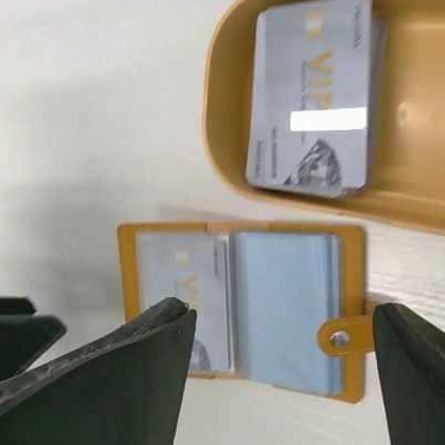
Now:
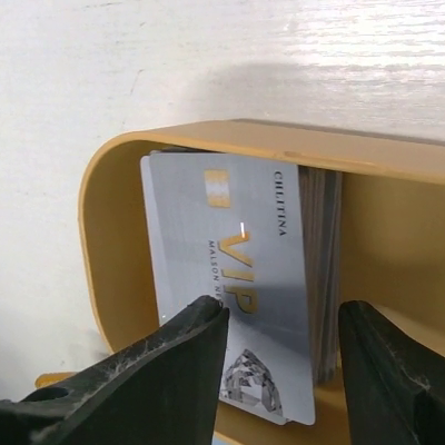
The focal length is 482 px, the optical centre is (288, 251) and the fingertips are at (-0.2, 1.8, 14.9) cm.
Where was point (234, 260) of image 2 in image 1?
[319, 72]
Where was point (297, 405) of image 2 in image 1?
[352, 172]
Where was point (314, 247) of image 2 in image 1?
[372, 56]
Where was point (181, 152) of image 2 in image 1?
[291, 4]
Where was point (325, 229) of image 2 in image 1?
[378, 48]
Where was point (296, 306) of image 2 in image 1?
[359, 97]
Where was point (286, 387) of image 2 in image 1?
[346, 159]
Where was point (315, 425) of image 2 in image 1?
[364, 186]
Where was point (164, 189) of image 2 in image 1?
[273, 32]
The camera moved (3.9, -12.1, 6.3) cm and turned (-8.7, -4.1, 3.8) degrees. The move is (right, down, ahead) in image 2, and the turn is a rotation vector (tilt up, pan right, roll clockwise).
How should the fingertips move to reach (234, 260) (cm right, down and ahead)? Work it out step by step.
Match in image 1: (319, 72)
Lens distortion: small
With the camera's turn undone = (319, 72) rotated by (8.7, 4.1, -3.8) degrees = (342, -22)
Parallax in y = -22 - 260 = -282 px
Pixels from centre = -22 - 251 = -273 px
Depth = (focal length * move down - pixels from centre * move ahead) / parallax = (482 * (-12.1) - (-273) * 6.3) / (-282) = (-5832.2 - (-1719.9)) / (-282) = -4112.3 / (-282) = 14.6 cm
Right of the camera = (x - centre x) * depth / focal length = (234 - 288) * 14.6 / 482 = -1.6 cm
Down from the camera = (y - centre y) * depth / focal length = (260 - 251) * 14.6 / 482 = 0.3 cm
Offset = (right, down, depth) - fingertips = (-1.6, 0.3, 14.6) - (-0.2, 1.8, 14.9) = (-1.4, -1.5, -0.3) cm
Would the fingertips close on that exact spot? maybe
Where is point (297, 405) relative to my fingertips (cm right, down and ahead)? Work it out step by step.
Match in image 1: (352, 172)
Lens distortion: small
With the camera's turn undone = (352, 172) rotated by (8.7, 4.1, -3.8) degrees = (383, 87)
Parallax in y = 87 - 405 = -318 px
Pixels from centre = 87 - 251 = -164 px
Depth = (focal length * move down - pixels from centre * move ahead) / parallax = (482 * (-12.1) - (-164) * 6.3) / (-318) = (-5832.2 - (-1033.2)) / (-318) = -4799 / (-318) = 15.1 cm
Right of the camera = (x - centre x) * depth / focal length = (297 - 288) * 15.1 / 482 = 0.3 cm
Down from the camera = (y - centre y) * depth / focal length = (405 - 251) * 15.1 / 482 = 4.8 cm
Offset = (right, down, depth) - fingertips = (0.3, 4.8, 15.1) - (-0.2, 1.8, 14.9) = (0.5, 3.0, 0.2) cm
Would the fingertips close on that exact spot? no
